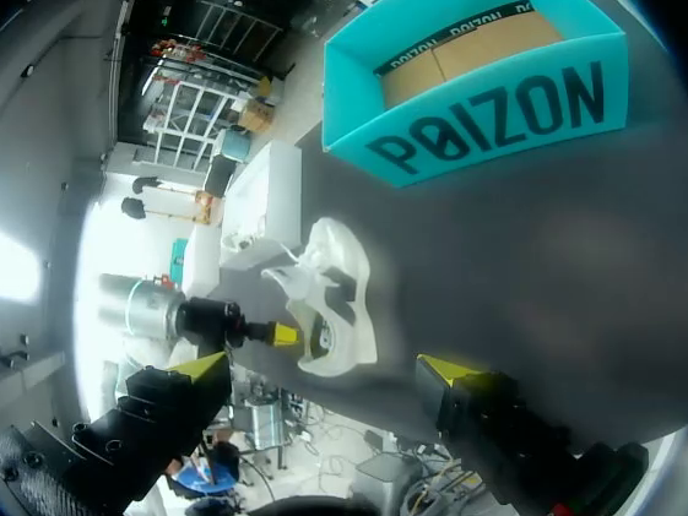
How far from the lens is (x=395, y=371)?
0.378m

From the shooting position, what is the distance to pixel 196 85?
225.0cm

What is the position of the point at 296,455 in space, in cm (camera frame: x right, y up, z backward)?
(-38.1, -170.7, -173.8)

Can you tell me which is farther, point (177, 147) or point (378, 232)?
point (177, 147)

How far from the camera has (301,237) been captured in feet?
2.051

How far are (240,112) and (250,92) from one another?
0.303 meters

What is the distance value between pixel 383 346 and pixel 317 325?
0.114 m

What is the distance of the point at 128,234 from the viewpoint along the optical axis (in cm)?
326.2

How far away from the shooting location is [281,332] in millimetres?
377

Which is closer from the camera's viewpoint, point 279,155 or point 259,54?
point 279,155

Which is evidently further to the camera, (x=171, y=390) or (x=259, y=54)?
(x=259, y=54)

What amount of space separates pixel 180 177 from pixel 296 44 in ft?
10.304

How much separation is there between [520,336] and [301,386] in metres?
0.490

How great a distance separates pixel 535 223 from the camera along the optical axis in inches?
9.92

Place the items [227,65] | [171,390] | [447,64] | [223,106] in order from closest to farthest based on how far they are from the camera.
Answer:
[171,390]
[447,64]
[227,65]
[223,106]

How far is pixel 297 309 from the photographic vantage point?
1.360ft

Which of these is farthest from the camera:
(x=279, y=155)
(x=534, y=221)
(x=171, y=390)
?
(x=279, y=155)

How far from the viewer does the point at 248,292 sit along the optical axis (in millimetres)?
846

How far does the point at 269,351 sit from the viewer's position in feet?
2.273

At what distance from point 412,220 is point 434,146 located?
133mm

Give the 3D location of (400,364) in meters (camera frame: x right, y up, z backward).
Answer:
(0.090, -0.165, -0.374)

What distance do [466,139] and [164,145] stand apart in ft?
17.413

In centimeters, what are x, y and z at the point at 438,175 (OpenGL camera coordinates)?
(14.5, 12.5, -36.4)
